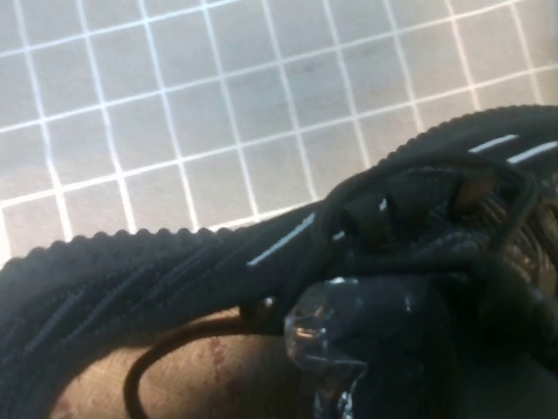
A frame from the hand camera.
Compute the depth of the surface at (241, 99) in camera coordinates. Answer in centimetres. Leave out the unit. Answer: 34.3
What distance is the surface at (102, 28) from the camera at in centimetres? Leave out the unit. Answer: 34.6
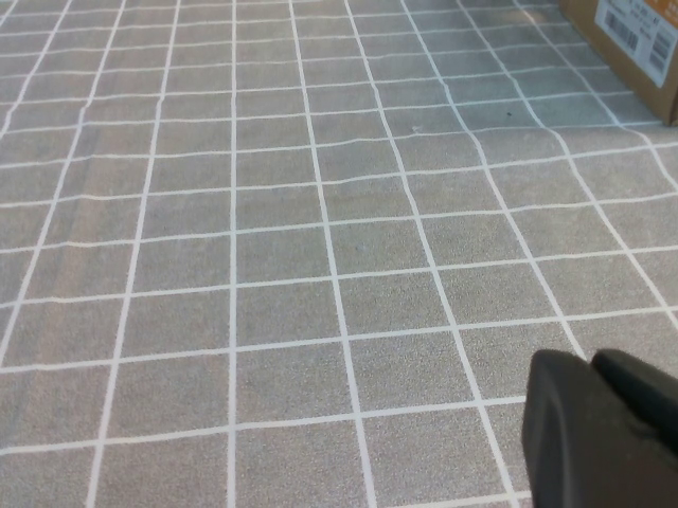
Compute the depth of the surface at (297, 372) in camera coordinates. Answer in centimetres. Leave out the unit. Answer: 26.2
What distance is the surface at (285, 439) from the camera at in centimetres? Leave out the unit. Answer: 23.9
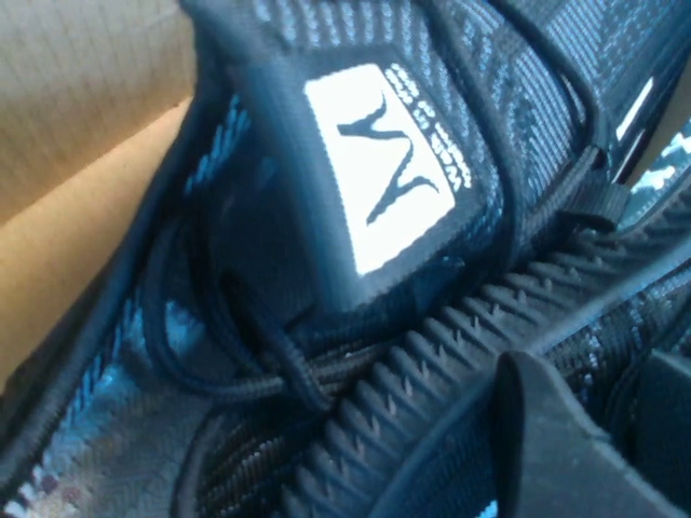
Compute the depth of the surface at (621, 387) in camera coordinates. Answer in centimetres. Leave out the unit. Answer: 11.7
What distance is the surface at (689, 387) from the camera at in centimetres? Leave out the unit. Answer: 9.7
